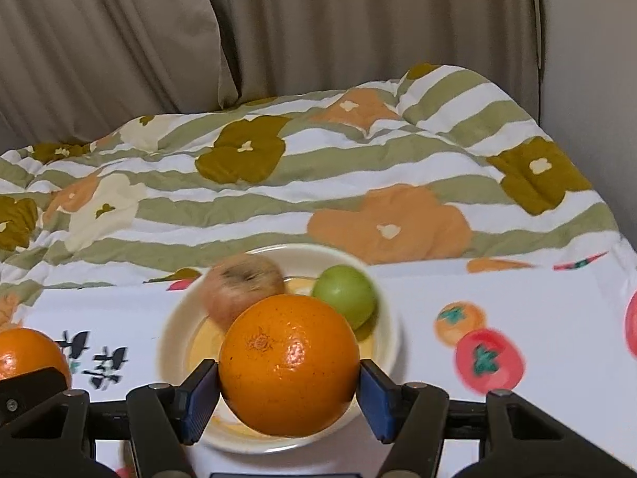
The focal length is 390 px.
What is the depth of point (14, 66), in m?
1.151
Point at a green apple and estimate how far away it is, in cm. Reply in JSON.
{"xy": [344, 286], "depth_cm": 29.8}
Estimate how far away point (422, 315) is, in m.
0.325
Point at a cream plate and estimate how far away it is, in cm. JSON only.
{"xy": [189, 339], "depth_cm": 34.9}
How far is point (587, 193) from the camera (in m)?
0.541
